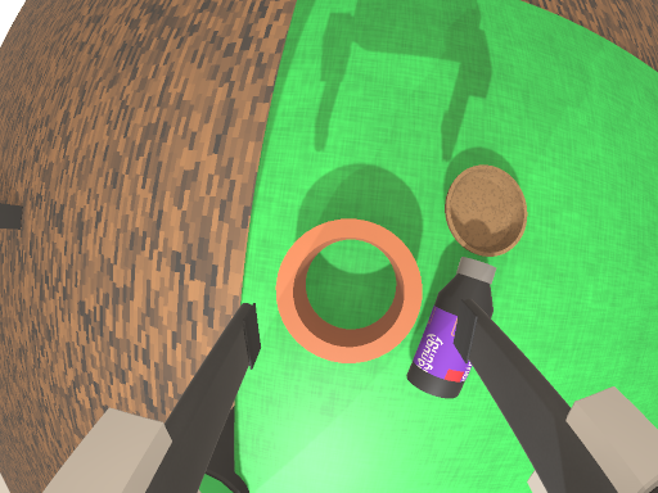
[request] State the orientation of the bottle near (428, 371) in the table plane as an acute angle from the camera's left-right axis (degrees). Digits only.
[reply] 72
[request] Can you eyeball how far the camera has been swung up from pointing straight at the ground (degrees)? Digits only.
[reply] 6
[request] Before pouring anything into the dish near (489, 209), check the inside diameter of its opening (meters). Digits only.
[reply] 0.07
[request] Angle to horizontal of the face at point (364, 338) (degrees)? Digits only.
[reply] 89
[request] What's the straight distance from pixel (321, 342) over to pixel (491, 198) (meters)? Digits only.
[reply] 0.18
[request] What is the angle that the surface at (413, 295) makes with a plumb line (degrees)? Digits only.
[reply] 90
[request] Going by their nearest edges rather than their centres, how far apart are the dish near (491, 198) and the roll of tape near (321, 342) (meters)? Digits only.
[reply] 0.04
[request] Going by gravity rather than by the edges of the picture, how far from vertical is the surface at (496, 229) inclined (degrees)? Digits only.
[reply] 90
